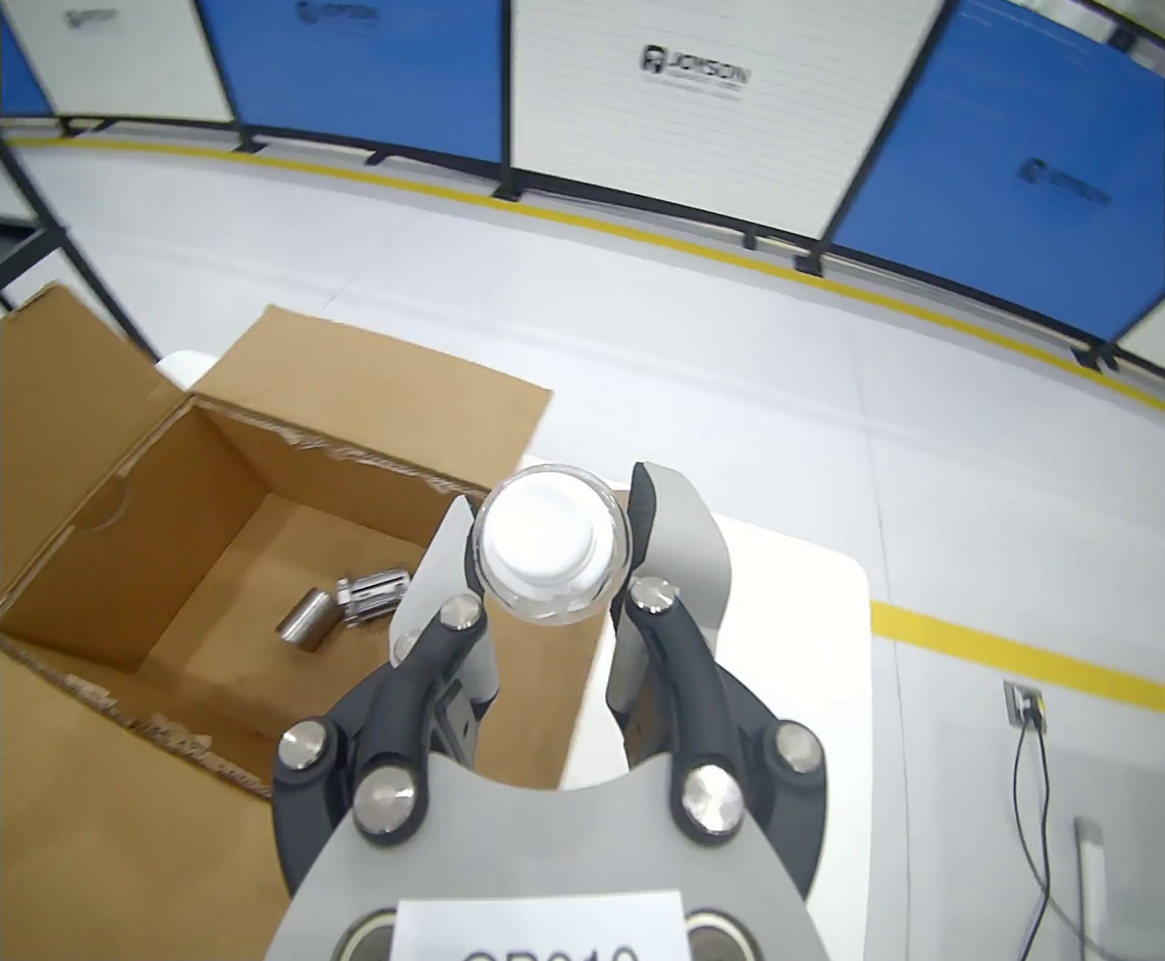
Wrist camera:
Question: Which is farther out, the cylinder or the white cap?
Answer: the cylinder

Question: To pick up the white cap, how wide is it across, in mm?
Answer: 31 mm

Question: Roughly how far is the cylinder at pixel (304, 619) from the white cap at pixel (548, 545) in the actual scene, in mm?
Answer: 398 mm

